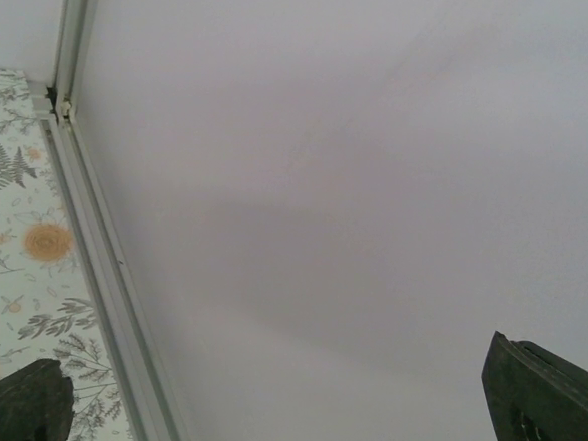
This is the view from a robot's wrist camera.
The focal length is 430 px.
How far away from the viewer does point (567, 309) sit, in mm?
It's about 169 millimetres away.
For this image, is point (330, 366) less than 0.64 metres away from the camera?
yes
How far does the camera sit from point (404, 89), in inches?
Close to 8.3 inches.
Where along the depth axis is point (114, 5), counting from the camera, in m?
About 0.451 metres from the camera.
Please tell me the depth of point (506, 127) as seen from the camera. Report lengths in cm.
17.8 centimetres or so.
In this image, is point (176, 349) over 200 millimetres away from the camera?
yes
